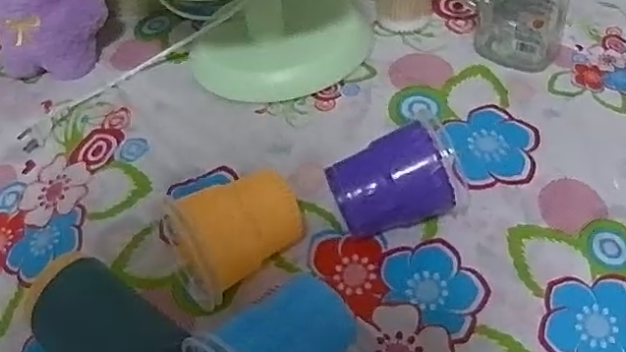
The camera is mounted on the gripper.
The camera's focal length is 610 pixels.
Quick one: tapping the purple plush toy to move it nearer the orange cup at [229, 225]. right or left side, as seen in the image? left
If the robot must leave behind whichever item appears nearer the bottom of the photo, which of the orange cup at [229, 225] or the purple plush toy does it take? the purple plush toy
If you cropped rows off the top of the photo one at a time, which of the purple plush toy or the orange cup at [229, 225] would disappear first? the purple plush toy
Suppose the purple cup at [398, 181] is dragged straight away from the orange cup at [229, 225]. Which way does it move in the camera's view, left or right? right
Which way, right or left, should the view swing so the shot moves off the purple plush toy and onto the purple cup at [398, 181]? right
